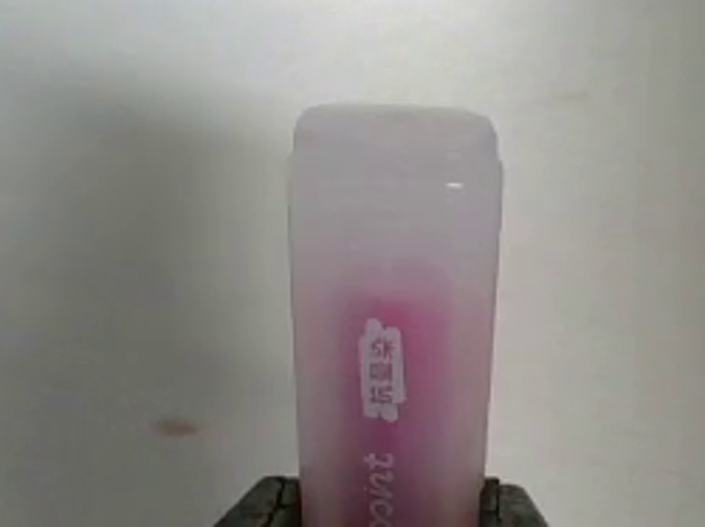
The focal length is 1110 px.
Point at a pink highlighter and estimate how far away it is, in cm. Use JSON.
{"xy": [393, 184], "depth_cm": 12.1}
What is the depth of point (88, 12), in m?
0.195
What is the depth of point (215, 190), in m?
0.211
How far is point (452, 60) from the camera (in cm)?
21.2
